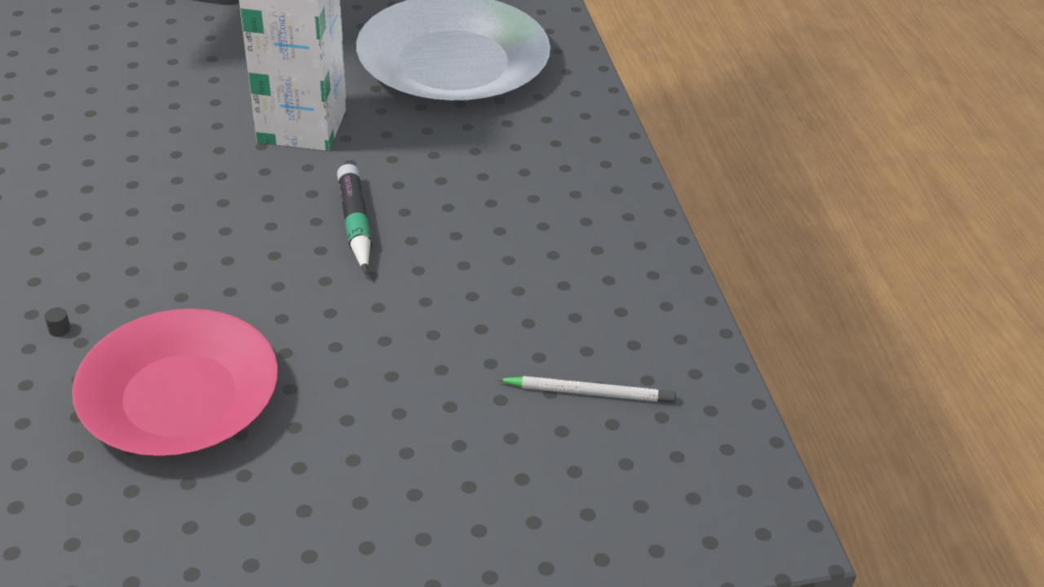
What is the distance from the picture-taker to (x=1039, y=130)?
2.355 metres

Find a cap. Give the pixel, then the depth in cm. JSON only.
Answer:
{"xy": [57, 322], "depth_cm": 96.4}

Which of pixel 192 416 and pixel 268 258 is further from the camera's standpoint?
pixel 268 258

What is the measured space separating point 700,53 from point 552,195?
1462 mm

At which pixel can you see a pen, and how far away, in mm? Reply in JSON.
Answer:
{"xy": [592, 389], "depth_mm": 946}

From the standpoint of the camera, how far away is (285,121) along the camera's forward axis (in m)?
1.138

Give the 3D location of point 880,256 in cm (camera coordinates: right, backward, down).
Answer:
(57.5, -208.0, -6.0)

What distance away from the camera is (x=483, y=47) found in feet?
4.198

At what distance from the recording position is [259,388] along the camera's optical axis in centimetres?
92.3

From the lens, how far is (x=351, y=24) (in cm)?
130.9

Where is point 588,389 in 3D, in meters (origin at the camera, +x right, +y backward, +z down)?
(0.048, -0.946, 0.070)

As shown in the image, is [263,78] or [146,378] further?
[263,78]

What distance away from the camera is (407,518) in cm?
86.4

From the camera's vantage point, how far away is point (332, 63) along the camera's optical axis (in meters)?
1.125

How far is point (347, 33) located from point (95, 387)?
1.688 feet

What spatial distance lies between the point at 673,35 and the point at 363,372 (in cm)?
172.9

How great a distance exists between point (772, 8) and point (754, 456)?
1.882 metres

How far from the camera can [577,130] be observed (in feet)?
3.908

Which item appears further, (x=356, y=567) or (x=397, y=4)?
(x=397, y=4)
